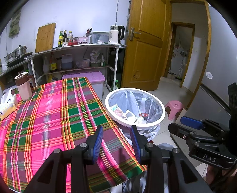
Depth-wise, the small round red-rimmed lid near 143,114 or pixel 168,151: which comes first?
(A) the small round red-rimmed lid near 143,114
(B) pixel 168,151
(B) pixel 168,151
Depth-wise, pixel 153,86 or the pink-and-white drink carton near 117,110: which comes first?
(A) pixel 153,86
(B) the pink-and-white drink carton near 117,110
(B) the pink-and-white drink carton near 117,110
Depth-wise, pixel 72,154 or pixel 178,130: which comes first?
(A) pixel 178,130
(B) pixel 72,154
(B) pixel 72,154
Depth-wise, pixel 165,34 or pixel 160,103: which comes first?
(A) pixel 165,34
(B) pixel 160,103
(B) pixel 160,103
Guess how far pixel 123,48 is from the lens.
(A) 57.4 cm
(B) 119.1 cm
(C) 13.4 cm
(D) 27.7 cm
(B) 119.1 cm
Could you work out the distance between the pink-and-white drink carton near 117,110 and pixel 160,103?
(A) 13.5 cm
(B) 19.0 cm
(B) 19.0 cm
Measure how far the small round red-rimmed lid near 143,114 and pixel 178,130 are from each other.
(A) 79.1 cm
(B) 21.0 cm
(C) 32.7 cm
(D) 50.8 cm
(C) 32.7 cm
